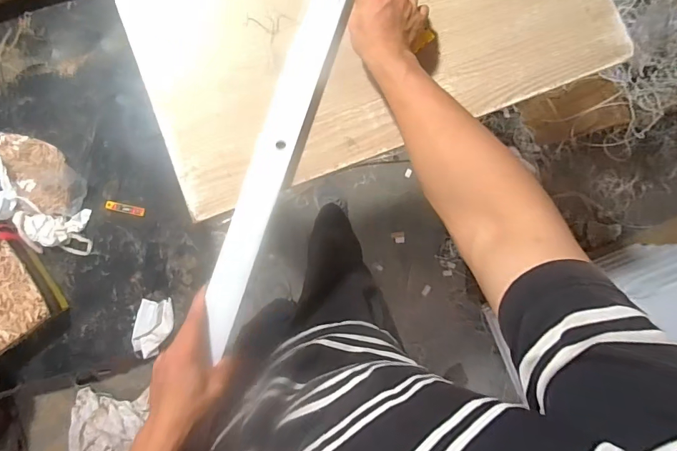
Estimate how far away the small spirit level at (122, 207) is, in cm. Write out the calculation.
Edge pixels: (104, 204), (145, 213)
Physical size ≈ 14.5 cm
Size in pixels = √((145 - 104)² + (213 - 204)²) = 42 px
Focal length ≈ 400 px
Distance from the camera = focal length · physical size / size in pixels = 400 · 14.5 / 42 = 138.1 cm
